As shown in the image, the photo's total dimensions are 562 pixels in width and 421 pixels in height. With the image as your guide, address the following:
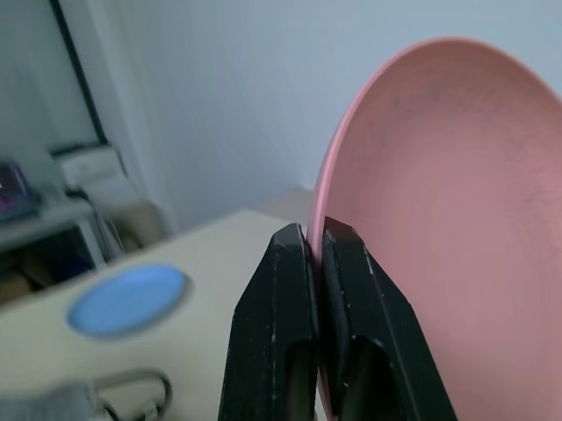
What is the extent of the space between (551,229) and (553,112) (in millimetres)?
55

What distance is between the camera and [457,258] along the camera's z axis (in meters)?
0.141

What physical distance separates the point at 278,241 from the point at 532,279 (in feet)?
0.472

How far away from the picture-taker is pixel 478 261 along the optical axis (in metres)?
0.147

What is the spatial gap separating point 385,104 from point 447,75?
0.037 meters

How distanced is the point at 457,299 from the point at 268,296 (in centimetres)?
10.4

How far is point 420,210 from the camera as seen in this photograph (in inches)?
5.30

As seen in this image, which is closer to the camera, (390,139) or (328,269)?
(328,269)

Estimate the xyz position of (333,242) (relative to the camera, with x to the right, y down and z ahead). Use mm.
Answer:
(12, 7, 75)

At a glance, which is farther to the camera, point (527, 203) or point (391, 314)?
point (527, 203)

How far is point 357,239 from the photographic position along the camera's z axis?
7.6 cm

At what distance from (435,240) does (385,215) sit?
0.029 m

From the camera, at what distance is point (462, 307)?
136 mm

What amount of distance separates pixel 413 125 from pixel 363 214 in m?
0.045

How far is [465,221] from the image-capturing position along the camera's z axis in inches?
5.85

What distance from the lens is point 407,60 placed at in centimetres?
11.7

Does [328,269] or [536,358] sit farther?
[536,358]

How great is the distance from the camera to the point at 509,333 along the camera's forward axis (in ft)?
0.465

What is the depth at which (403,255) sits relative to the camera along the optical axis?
0.411ft

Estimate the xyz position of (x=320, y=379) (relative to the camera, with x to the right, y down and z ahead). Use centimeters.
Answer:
(1.0, 3.7, 7.5)

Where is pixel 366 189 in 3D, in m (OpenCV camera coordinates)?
(0.031, -0.007, 0.119)
